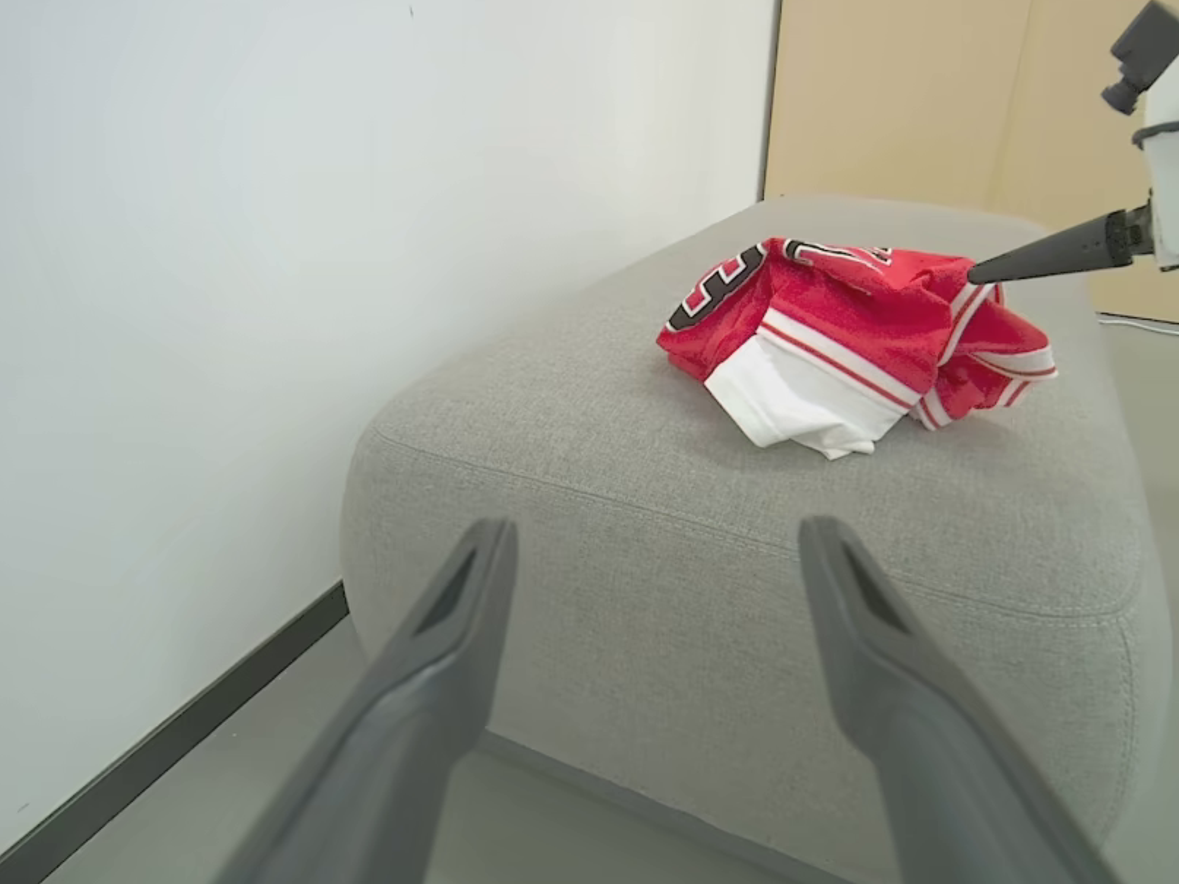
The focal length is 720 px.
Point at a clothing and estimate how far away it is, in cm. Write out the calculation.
Location: (837, 338)
Edges: (661, 332), (1053, 373)
Size in pixels = √((1053 − 661)² + (373 − 332)²) = 394 px
True size ≈ 22.8 cm
Depth = focal length × true size / size in pixels = 720 × 22.8 / 394 = 41.7 cm
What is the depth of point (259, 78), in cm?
54.1
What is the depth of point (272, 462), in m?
0.644
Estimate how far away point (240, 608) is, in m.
0.645
